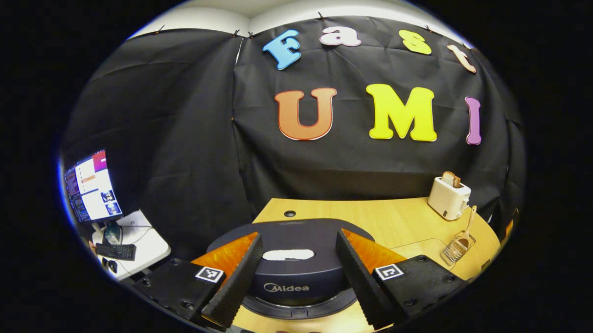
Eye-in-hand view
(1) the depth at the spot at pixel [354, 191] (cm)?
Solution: about 72.9cm
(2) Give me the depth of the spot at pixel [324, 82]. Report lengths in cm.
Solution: about 65.3cm
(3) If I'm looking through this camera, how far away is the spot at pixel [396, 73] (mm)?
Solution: about 473mm
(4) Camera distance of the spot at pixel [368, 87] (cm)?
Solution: about 55.5cm
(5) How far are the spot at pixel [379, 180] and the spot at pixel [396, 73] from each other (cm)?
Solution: about 59.9cm
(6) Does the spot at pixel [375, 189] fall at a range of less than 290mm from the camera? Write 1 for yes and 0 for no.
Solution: 0
